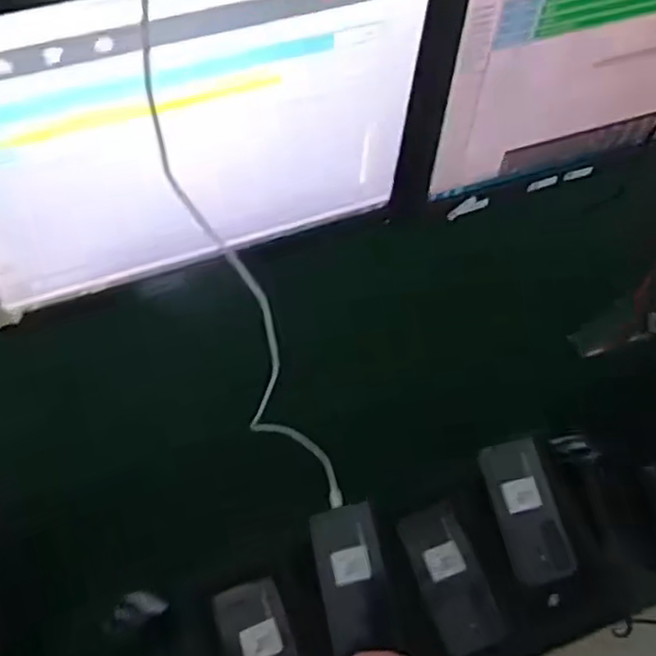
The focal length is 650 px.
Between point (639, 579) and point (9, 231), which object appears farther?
point (639, 579)

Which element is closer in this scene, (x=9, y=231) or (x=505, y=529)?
(x=9, y=231)

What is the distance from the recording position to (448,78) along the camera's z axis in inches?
18.62

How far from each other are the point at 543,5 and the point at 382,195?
0.20m

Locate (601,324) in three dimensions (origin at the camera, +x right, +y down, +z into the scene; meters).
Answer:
(0.409, -0.005, 0.958)

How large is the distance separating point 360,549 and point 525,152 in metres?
0.47

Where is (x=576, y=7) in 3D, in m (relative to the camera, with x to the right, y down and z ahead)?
(0.180, -0.231, 0.459)

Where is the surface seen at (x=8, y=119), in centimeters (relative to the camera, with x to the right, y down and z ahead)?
(-19.0, -12.4, 39.2)

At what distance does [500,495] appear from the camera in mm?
786

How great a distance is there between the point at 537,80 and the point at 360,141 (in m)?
0.15

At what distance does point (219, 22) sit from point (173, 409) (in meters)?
0.60

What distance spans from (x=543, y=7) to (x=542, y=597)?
0.61 meters

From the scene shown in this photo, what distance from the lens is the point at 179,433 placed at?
2.848 feet

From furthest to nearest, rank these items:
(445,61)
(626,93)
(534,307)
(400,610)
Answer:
1. (534,307)
2. (400,610)
3. (626,93)
4. (445,61)

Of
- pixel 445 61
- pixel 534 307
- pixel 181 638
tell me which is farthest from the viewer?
pixel 534 307

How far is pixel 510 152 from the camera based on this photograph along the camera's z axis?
580mm

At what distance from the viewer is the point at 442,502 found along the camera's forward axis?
2.580 feet

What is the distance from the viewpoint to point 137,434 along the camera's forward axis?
86.6 cm

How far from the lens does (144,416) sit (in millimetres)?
871

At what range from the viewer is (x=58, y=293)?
539 millimetres

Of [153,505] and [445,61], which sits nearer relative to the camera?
[445,61]

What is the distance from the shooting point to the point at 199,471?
856 millimetres

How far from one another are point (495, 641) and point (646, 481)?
336mm
